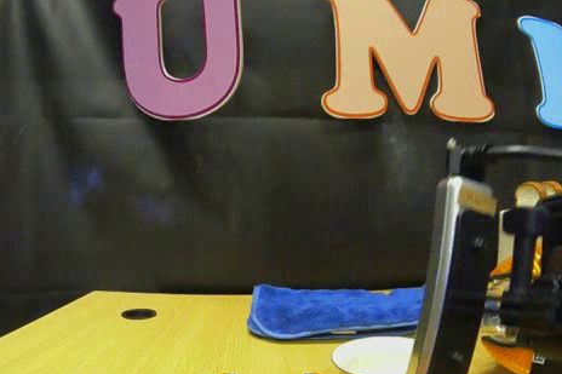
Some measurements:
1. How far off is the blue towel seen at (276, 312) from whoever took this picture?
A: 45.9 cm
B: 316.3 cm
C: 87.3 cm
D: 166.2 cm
A
